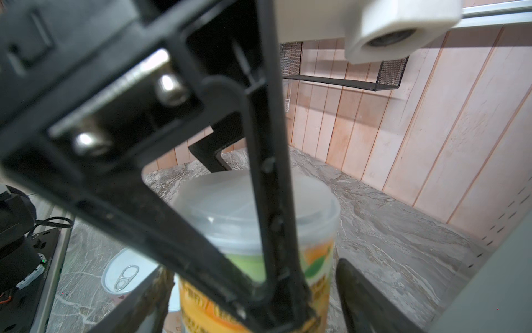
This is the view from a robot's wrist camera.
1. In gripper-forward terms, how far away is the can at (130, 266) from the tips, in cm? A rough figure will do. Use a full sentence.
Ignoring sideways offset, the can at (130, 266) is ahead of the fingertips along the tool axis by 11cm.
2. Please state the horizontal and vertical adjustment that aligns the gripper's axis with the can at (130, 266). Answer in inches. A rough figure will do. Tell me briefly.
You'd move 7in to the left and 6in down.
